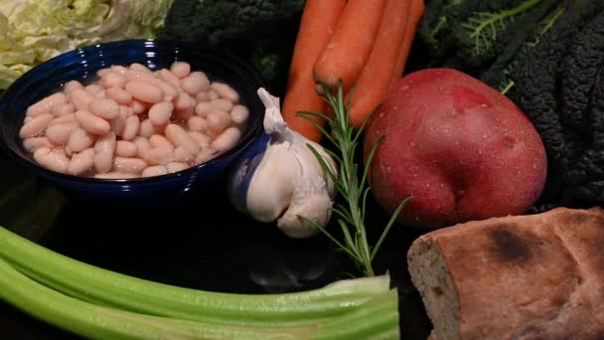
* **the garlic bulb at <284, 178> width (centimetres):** 5.1
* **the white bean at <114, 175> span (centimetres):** 1.8
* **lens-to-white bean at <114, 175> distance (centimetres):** 46.6
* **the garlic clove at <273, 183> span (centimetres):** 3.8
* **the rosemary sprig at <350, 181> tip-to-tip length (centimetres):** 8.9
